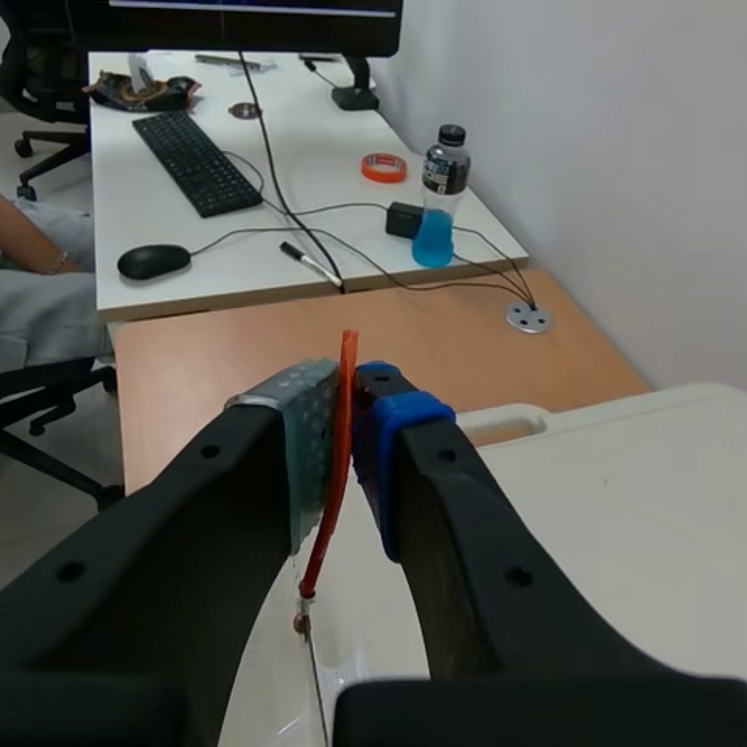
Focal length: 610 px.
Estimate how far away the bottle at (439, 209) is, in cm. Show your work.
Real span ~ 22.4 cm
Opposite edges: (429, 267), (455, 125)
Span in the image = sqrt((455 - 429)**2 + (267 - 125)**2) = 144 px
Distance = focal length * real span / span in the image = 610 * 22.4 / 144 = 94.9 cm
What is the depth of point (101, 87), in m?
1.290
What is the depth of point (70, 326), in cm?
101.1
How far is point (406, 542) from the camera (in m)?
0.097
